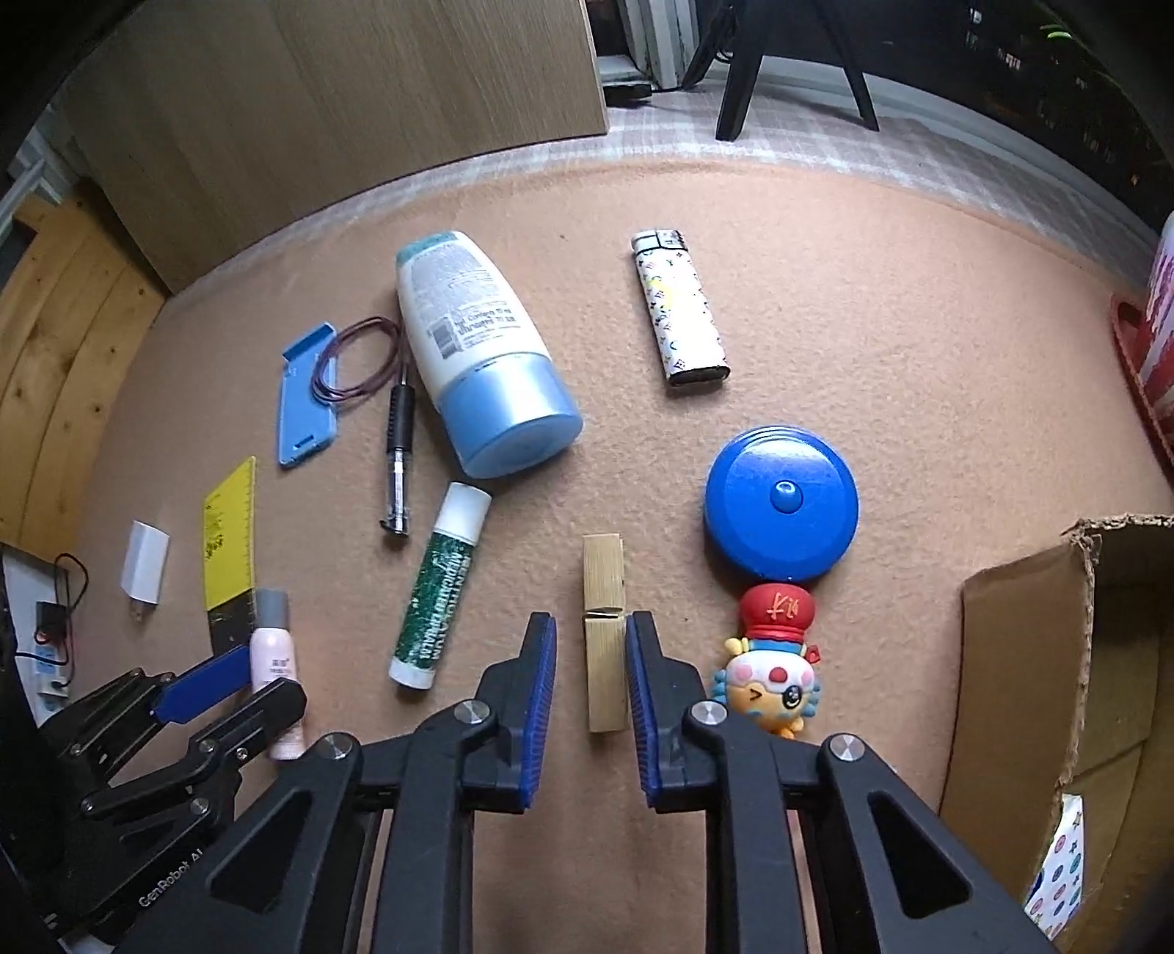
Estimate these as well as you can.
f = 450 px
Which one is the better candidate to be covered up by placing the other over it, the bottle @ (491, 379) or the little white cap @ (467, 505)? The little white cap
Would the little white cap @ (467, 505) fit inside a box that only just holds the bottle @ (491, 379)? Yes
